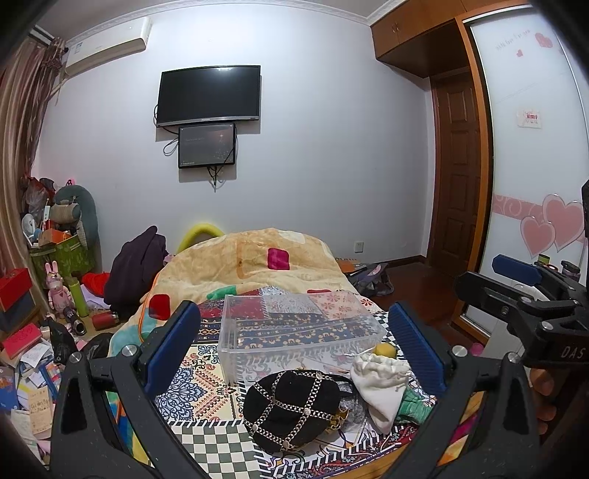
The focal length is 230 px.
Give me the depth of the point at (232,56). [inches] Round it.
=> Maybe 49 inches.
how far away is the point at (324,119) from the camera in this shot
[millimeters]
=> It's about 1573 millimeters away.
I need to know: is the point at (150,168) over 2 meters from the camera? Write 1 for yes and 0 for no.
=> 0
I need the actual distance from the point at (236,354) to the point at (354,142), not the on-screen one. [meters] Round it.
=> About 1.79 meters apart.
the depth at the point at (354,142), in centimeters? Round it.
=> About 169 centimeters from the camera.
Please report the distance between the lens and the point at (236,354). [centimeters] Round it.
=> It's 27 centimeters away.
